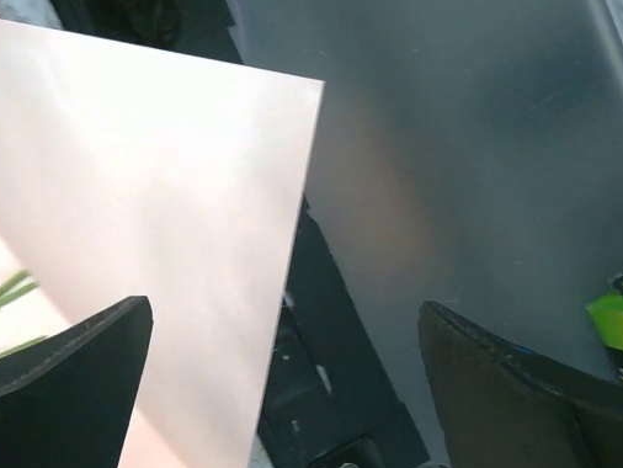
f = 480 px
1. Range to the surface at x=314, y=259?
44.7 cm
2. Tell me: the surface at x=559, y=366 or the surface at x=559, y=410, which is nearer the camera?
the surface at x=559, y=410
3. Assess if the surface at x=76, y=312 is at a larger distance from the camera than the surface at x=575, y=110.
no
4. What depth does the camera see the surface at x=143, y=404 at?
41.9 cm
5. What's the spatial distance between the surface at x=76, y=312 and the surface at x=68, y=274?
3.3 cm
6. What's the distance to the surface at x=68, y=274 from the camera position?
39.6 cm
